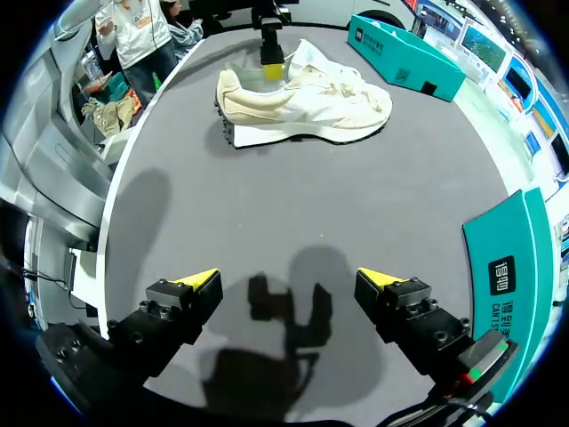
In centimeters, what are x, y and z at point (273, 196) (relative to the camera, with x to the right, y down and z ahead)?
(-1.9, -1.1, 24.0)

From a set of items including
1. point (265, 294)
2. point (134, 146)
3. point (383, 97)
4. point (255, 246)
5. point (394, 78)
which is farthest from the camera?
point (394, 78)

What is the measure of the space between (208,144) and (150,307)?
272 millimetres

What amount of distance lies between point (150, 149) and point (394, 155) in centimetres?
44.2

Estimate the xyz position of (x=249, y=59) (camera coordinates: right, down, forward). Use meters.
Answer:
(-0.113, -0.422, 0.420)

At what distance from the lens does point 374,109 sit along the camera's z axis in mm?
246

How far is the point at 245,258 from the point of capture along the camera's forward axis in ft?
0.683

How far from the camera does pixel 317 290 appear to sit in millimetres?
193

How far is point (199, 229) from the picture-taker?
22.1 cm

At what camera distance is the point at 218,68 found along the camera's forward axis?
0.403 m

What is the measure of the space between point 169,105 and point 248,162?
297 mm

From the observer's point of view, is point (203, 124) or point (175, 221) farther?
point (203, 124)

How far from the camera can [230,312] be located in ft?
0.595

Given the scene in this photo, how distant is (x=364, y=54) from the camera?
43.6 centimetres

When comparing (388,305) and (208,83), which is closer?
(388,305)

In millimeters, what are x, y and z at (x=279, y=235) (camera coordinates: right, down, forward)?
(-10, 36, 220)

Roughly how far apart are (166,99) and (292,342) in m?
0.559

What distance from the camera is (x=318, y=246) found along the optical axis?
0.214 m

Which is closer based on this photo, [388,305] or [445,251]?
[388,305]

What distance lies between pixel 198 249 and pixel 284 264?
107 millimetres

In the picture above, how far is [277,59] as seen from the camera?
0.583ft

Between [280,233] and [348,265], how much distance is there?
0.090m

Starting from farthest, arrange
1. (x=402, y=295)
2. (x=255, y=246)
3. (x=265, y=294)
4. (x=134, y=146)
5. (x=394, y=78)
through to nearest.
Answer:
1. (x=394, y=78)
2. (x=134, y=146)
3. (x=255, y=246)
4. (x=265, y=294)
5. (x=402, y=295)
